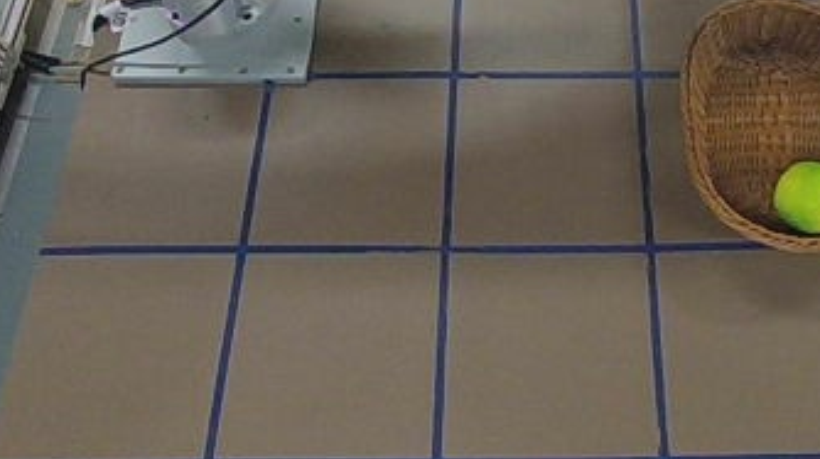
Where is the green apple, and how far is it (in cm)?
(813, 197), 98.9 cm
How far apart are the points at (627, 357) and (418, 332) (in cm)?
23.4
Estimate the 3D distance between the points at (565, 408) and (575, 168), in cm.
28.8
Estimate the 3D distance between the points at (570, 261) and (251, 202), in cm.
39.1
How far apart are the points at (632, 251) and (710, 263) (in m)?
0.092
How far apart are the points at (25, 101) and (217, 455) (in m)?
1.460
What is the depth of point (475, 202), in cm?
109.0
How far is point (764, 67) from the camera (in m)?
1.163
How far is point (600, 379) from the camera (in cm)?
98.9
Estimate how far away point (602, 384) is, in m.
0.984
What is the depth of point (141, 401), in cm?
97.8
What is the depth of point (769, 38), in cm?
118.3
